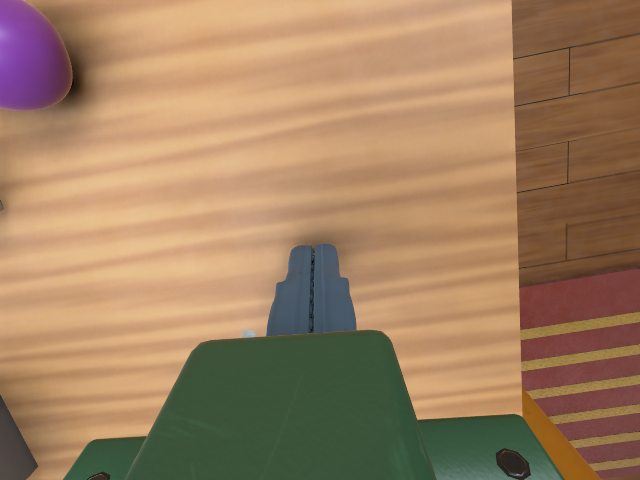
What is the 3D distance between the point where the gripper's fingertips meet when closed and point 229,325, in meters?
0.06

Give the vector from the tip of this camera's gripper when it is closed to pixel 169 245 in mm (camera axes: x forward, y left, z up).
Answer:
(1, 78, 7)

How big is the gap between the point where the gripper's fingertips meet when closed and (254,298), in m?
0.04

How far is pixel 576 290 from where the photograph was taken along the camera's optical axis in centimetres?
106.6

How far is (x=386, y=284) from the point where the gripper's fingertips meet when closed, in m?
0.04

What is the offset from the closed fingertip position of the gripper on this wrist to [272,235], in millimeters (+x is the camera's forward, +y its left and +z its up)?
(-1, 22, 13)

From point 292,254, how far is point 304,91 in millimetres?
78

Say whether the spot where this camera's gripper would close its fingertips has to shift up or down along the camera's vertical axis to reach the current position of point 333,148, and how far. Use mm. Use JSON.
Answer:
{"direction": "up", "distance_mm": 55}

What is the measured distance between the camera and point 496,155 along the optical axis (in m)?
0.15

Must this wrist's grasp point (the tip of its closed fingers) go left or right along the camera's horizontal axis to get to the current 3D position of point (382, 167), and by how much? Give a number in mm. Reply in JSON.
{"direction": "right", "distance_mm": 34}

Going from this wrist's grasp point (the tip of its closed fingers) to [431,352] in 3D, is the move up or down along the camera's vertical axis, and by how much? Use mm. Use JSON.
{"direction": "down", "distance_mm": 55}

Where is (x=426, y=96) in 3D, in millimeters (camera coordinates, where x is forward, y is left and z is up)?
(149, -50, 67)

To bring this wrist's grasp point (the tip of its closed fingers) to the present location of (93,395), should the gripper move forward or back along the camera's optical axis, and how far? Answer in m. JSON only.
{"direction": "forward", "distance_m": 0.027}

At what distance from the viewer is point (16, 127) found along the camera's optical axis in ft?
0.51

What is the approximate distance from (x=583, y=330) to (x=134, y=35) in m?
1.45

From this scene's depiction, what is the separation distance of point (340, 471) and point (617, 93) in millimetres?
1334

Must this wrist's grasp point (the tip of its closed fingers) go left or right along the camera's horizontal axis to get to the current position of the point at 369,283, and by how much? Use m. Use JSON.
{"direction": "right", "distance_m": 0.030}

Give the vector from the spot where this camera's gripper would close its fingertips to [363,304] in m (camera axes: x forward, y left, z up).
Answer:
(0.008, -0.027, -0.026)

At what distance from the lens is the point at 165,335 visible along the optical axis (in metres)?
0.18

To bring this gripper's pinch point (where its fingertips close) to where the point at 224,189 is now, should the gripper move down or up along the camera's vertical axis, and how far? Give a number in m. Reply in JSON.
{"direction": "up", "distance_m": 0.036}
